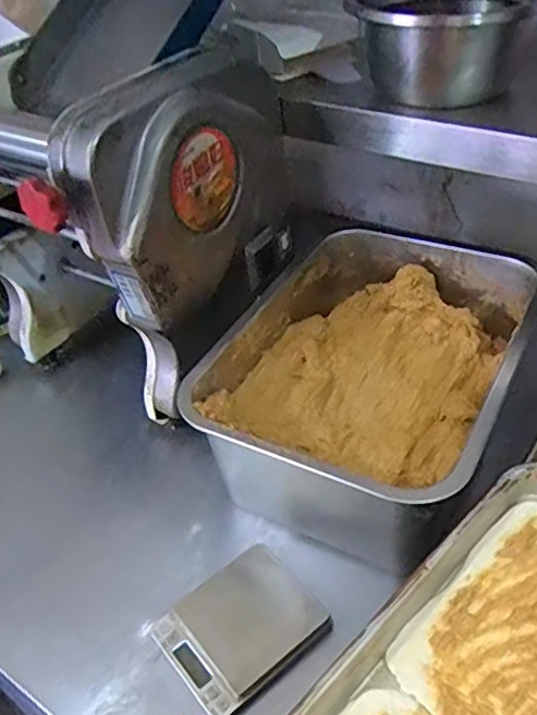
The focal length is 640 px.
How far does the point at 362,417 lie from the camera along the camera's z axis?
651 mm

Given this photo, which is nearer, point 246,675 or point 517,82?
point 246,675

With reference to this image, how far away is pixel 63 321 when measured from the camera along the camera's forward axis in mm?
885

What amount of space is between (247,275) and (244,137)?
0.509ft

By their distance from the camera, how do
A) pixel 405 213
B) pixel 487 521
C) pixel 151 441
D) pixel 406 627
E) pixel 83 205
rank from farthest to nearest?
pixel 405 213 → pixel 151 441 → pixel 83 205 → pixel 487 521 → pixel 406 627

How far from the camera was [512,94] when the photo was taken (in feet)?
2.111

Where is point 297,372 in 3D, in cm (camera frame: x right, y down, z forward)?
(3.1, 1.6, 67.6)

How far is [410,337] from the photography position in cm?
69.2

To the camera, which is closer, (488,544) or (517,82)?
(488,544)

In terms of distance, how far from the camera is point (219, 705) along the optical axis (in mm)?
502

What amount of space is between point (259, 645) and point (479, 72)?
22.17 inches

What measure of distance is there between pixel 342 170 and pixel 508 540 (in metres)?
0.755

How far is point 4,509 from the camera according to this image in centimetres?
73.0

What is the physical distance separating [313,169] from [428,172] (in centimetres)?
19.7

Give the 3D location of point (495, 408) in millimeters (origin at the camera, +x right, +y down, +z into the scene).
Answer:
(186, 42, 520)

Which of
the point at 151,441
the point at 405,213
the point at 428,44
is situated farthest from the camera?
the point at 405,213

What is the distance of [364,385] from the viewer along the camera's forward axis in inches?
26.42

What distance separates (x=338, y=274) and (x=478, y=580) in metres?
0.419

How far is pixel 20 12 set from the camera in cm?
81.4

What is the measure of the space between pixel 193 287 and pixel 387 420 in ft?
0.774

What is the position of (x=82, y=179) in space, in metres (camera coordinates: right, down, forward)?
(-0.154, -0.147, 0.536)

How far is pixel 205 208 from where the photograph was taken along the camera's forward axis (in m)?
0.618

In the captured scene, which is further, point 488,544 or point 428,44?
point 428,44
